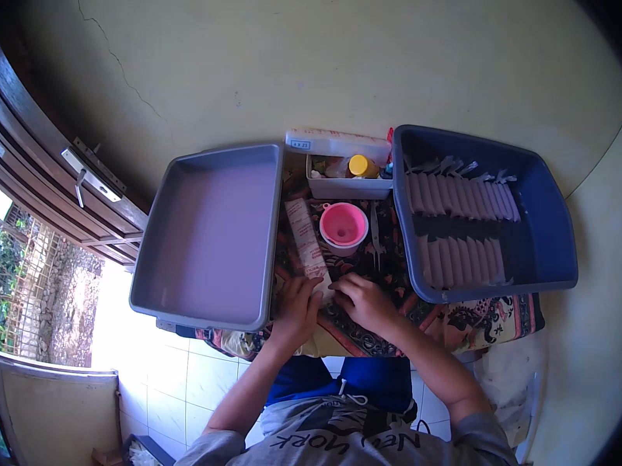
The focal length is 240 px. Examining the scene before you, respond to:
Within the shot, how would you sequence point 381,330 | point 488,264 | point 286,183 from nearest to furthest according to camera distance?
point 381,330
point 488,264
point 286,183

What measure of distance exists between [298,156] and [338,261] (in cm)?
29.8

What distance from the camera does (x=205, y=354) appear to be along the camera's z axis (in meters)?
1.004

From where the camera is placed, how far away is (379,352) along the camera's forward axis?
40.5cm

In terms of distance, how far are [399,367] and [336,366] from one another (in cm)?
19.4

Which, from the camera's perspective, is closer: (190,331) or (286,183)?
(190,331)

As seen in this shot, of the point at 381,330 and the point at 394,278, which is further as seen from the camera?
the point at 394,278

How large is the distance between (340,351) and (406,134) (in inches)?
18.21

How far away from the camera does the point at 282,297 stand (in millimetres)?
417

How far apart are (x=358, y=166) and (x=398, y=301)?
287mm

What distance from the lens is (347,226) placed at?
1.557 feet

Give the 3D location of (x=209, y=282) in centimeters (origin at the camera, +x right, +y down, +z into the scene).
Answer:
(-22.1, 10.8, 47.7)

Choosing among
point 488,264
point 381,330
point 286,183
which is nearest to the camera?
point 381,330

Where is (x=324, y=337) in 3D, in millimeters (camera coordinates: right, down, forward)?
(28, 199, 425)

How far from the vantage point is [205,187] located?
49.7cm

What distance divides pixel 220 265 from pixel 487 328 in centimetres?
62.3

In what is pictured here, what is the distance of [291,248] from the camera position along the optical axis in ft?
1.656

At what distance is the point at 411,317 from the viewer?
42.9 cm

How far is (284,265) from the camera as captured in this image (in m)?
0.496

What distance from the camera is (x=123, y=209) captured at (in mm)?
589

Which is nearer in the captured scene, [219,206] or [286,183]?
[219,206]

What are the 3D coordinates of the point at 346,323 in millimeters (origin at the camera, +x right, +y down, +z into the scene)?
(71, 175, 439)

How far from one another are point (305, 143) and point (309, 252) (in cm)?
23.1
